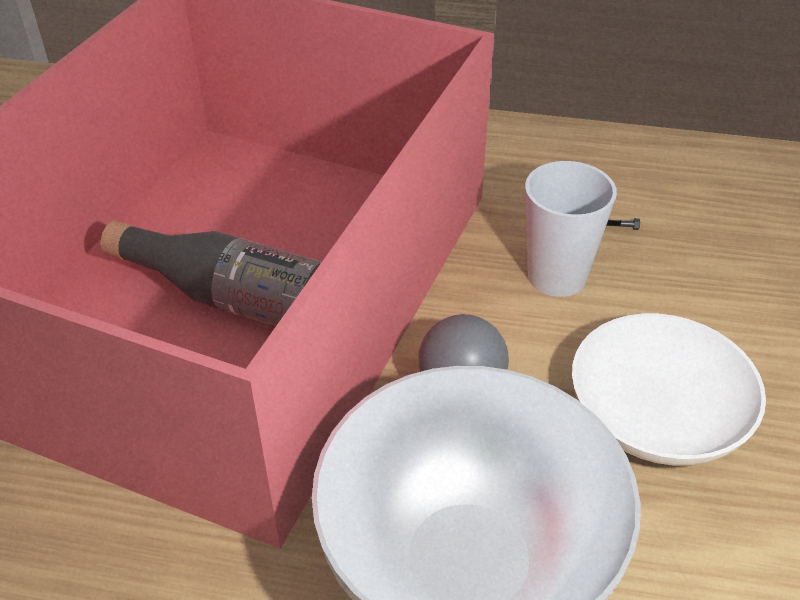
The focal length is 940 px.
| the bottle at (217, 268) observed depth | 72.9 centimeters |
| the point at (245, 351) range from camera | 73.9 centimeters |
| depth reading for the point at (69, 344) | 54.9 centimeters |
